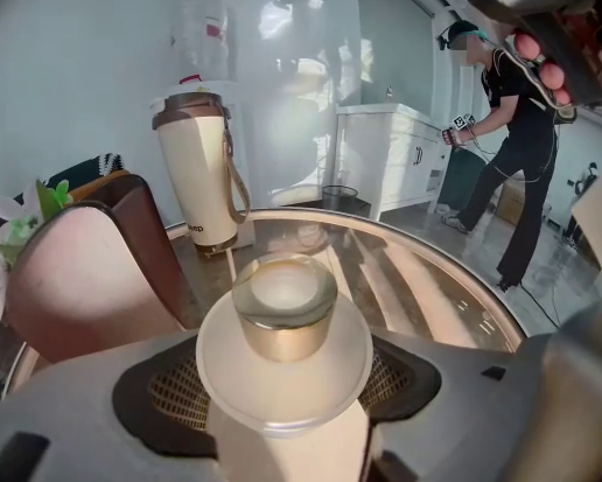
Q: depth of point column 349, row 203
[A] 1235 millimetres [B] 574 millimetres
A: [A] 1235 millimetres
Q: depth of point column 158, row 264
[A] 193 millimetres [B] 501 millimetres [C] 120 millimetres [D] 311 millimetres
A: [C] 120 millimetres
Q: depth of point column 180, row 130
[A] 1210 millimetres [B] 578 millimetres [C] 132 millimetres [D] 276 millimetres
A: [C] 132 millimetres
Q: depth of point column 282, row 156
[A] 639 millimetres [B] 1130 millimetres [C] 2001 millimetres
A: [B] 1130 millimetres
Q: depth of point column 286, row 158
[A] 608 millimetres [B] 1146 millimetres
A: [B] 1146 millimetres
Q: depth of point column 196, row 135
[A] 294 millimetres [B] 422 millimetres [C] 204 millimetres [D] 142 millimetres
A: [D] 142 millimetres
